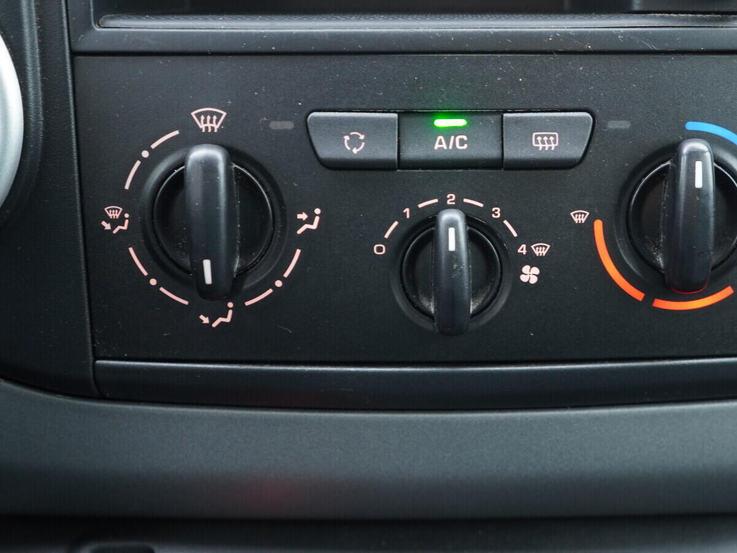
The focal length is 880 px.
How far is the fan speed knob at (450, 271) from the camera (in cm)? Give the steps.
Edge pixels: (485, 235), (415, 308)
True size ≈ 2.8 cm
Apparent size = √((485 − 415)² + (308 − 235)²) = 101 px
Depth = focal length × true size ÷ apparent size = 880 × 2.8 ÷ 101 = 24.4 cm
